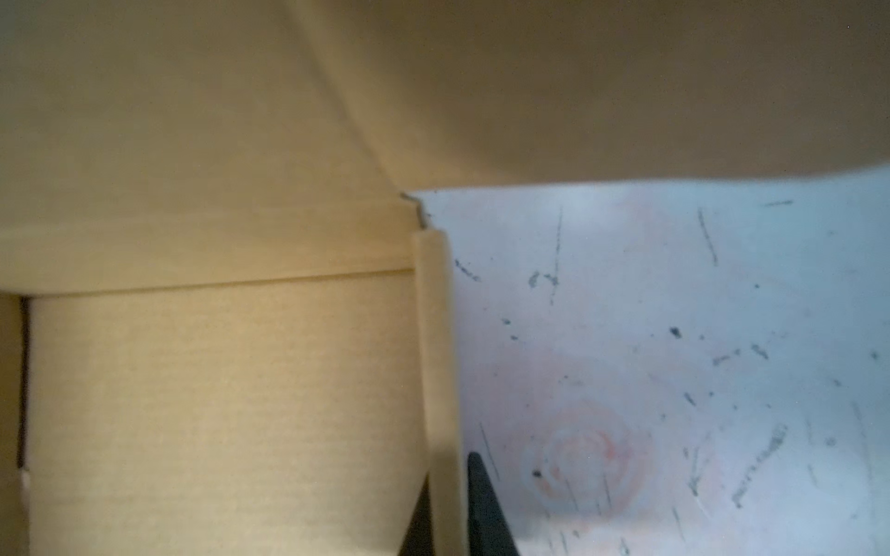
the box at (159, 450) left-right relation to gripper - Left.
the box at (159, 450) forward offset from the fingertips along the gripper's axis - 0.8 centimetres.
